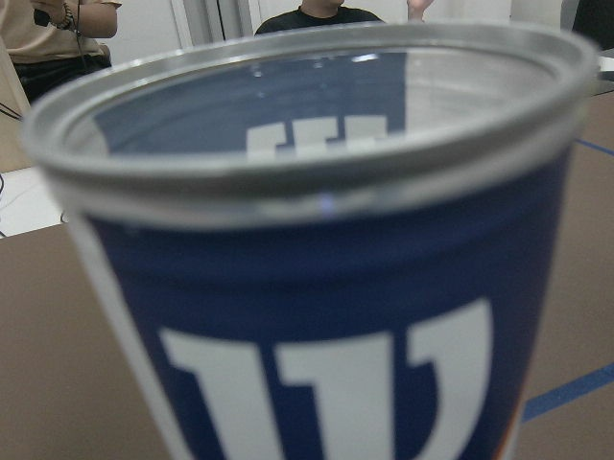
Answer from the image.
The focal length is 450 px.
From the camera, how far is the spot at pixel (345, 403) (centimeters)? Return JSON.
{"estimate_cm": 14.6}
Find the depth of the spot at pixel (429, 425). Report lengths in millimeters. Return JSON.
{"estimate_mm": 161}
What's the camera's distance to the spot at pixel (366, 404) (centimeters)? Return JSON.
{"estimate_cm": 14.9}
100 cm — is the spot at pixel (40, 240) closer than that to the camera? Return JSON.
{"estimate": true}
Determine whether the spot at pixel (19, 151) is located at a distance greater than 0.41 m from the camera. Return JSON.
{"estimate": true}
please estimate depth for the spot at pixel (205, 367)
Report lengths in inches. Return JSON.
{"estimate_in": 5.8}
